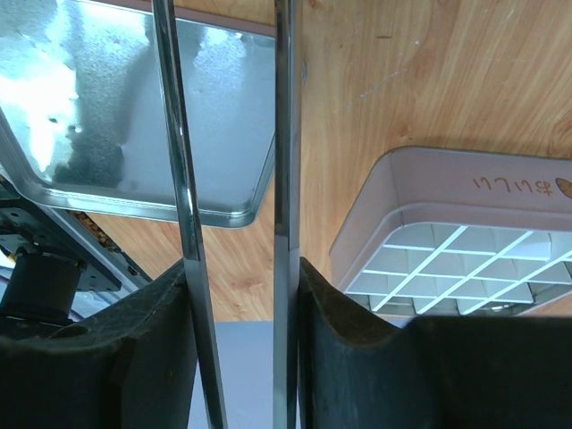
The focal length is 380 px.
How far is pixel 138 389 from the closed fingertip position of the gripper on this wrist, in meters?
0.085

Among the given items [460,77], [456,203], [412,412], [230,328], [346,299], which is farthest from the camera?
[230,328]

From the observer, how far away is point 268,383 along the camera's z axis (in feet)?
1.964

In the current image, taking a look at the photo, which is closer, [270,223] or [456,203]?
[456,203]

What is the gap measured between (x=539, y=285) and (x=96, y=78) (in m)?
0.383

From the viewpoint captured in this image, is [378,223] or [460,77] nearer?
[460,77]

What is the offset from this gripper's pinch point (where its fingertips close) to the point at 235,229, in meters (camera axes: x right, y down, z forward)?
(-0.032, -0.003, 0.208)

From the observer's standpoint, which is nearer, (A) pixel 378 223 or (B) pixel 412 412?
(B) pixel 412 412

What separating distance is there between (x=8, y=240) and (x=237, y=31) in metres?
0.332

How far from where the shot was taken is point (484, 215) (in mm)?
236

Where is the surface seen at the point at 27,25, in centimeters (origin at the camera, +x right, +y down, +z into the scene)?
(-12.6, -9.2, 17.7)

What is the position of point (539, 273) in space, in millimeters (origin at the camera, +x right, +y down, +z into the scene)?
(200, 46, 314)

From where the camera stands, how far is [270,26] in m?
0.183

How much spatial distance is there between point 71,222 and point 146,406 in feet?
1.138

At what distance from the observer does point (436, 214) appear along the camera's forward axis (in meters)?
0.232

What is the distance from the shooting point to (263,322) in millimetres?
641

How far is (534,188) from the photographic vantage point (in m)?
0.253

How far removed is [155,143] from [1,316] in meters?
0.216

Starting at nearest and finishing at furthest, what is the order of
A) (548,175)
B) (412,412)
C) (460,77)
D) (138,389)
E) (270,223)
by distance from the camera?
(412,412) < (138,389) < (460,77) < (548,175) < (270,223)

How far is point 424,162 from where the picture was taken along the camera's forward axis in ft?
0.830

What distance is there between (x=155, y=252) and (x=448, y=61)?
321 millimetres

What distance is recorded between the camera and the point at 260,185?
0.945 ft

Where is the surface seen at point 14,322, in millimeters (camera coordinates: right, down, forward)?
(-232, 92, 312)

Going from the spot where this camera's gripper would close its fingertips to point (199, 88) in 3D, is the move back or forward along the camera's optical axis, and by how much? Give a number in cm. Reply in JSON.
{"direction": "forward", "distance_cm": 6.5}

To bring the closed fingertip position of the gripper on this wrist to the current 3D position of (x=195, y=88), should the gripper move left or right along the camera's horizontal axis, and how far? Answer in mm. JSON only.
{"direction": "left", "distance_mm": 36}

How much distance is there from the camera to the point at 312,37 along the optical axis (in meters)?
0.189

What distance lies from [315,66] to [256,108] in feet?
0.141
